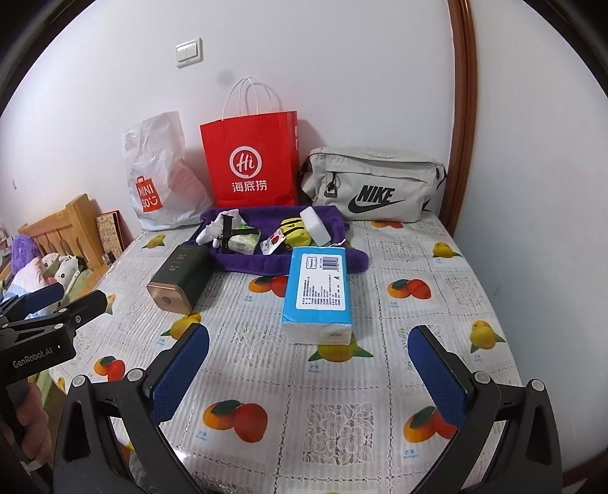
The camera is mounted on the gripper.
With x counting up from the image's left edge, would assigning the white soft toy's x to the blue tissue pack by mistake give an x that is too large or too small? Too small.
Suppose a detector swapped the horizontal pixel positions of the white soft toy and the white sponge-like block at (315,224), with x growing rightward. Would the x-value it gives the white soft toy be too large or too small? Too large.
